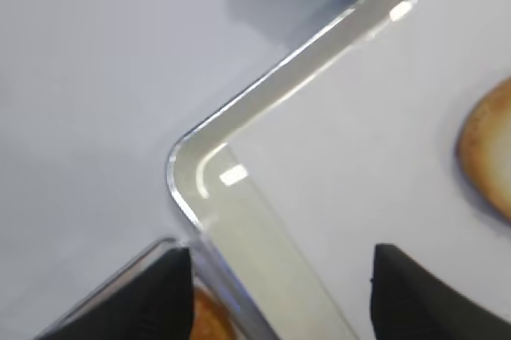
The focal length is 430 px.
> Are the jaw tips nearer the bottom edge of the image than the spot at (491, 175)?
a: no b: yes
b
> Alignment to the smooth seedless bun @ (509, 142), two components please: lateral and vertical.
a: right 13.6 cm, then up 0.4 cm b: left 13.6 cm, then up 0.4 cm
a
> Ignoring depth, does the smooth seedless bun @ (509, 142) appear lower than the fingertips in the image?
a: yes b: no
b
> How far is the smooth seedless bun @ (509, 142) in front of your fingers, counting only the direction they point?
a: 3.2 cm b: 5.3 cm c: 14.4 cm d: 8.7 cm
c
